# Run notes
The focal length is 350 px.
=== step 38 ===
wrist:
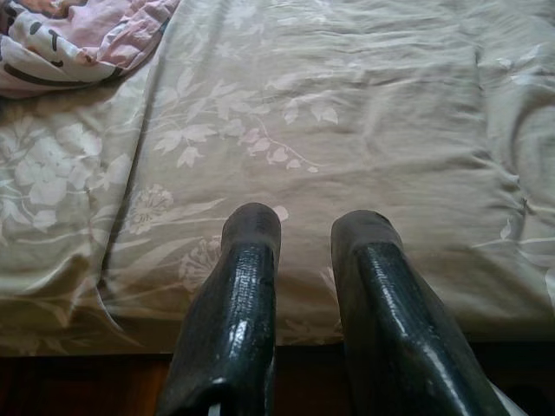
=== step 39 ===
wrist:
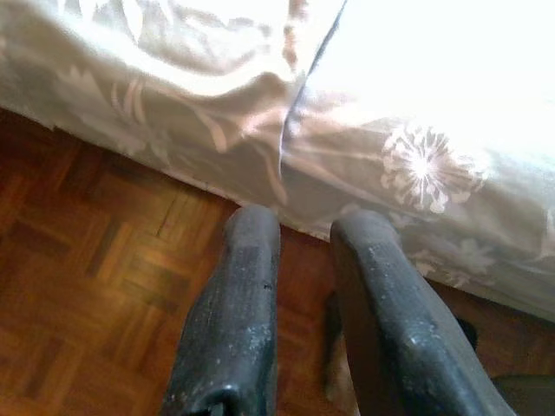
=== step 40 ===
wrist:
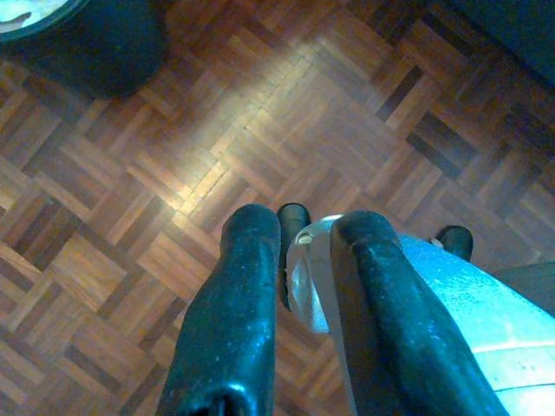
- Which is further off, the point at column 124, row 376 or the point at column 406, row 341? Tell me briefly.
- Probably the point at column 124, row 376.
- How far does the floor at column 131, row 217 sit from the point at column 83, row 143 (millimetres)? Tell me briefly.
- They're about 163 millimeters apart.
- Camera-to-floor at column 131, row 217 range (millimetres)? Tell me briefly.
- 641 millimeters or so.
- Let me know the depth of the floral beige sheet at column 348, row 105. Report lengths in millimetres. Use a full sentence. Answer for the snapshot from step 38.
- The camera is 422 millimeters from the floral beige sheet at column 348, row 105.
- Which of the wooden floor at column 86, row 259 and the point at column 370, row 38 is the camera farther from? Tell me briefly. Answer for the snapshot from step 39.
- It's the wooden floor at column 86, row 259.
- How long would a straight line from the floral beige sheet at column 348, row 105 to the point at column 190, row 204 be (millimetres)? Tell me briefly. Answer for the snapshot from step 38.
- Just about 223 millimeters.
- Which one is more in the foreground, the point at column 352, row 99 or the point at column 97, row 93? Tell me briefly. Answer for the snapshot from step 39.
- That would be the point at column 352, row 99.
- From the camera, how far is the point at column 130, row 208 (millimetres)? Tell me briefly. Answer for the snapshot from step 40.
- I'd say 641 millimeters.
